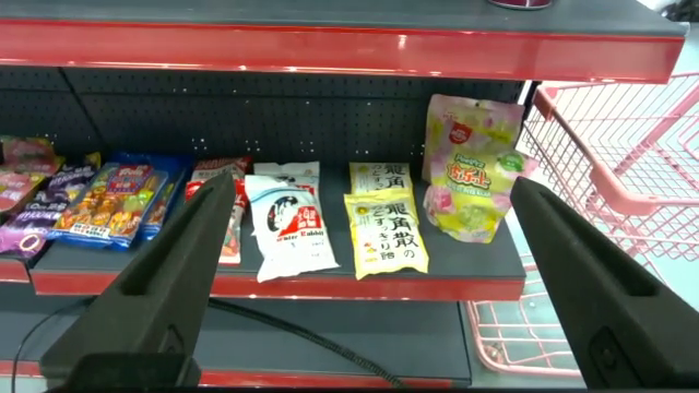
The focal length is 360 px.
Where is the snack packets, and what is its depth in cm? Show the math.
Pixel: (389, 223)
Opposite edges: (352, 238), (417, 228)
Span in the image = sqrt((417 - 352)^2 + (238 - 228)^2) = 66 px
Actual span: about 11.5 cm
Distance = focal length * actual span / span in the image = 360 * 11.5 / 66 = 62.7 cm
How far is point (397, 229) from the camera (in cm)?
63.0
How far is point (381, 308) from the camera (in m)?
0.948
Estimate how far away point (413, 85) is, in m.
0.651
